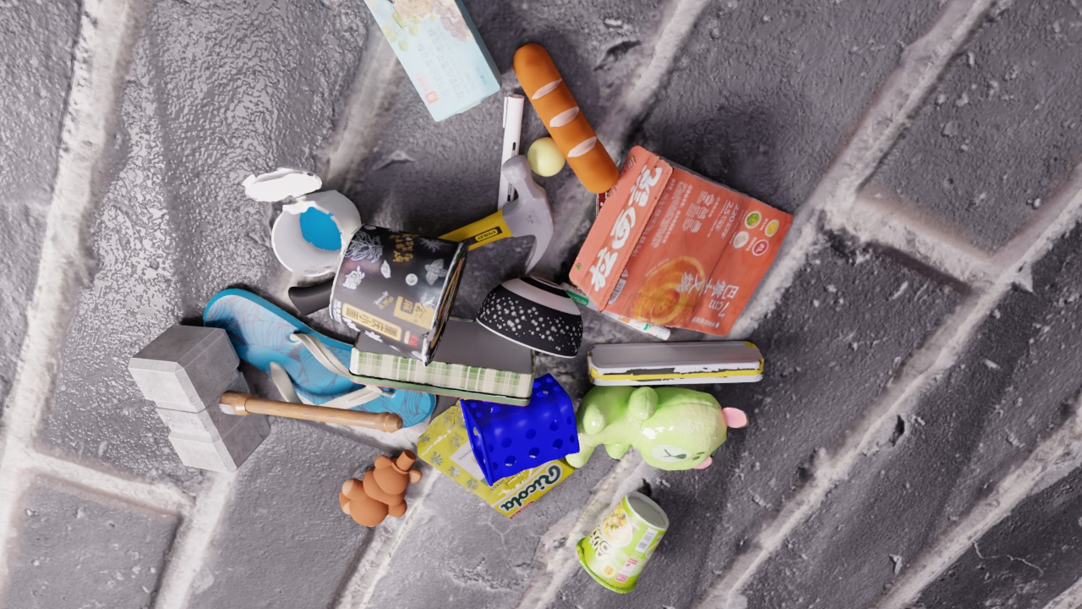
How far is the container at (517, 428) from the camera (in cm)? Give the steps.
Endpoints: (469, 443), (574, 410)
True size ≈ 12.9 cm
Apparent size = √((574 - 469)² + (443 - 410)²) = 110 px
Focal length ≈ 780 px
Depth = focal length × true size / apparent size = 780 × 12.9 / 110 = 91.5 cm
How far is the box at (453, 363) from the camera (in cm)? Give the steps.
Endpoints: (352, 347), (533, 374)
True size ≈ 20.9 cm
Apparent size = √((533 - 352)² + (374 - 347)²) = 183 px
Depth = focal length × true size / apparent size = 780 × 20.9 / 183 = 89.1 cm
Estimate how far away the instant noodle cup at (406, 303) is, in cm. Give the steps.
Endpoints: (446, 240), (406, 356)
True size ≈ 12.6 cm
Apparent size = √((446 - 406)² + (356 - 240)²) = 123 px
Depth = focal length × true size / apparent size = 780 × 12.6 / 123 = 79.9 cm
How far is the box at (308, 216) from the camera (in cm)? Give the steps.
Endpoints: (282, 167), (332, 272)
True size ≈ 11.8 cm
Apparent size = √((332 - 282)² + (272 - 167)²) = 116 px
Depth = focal length × true size / apparent size = 780 × 11.8 / 116 = 79.3 cm
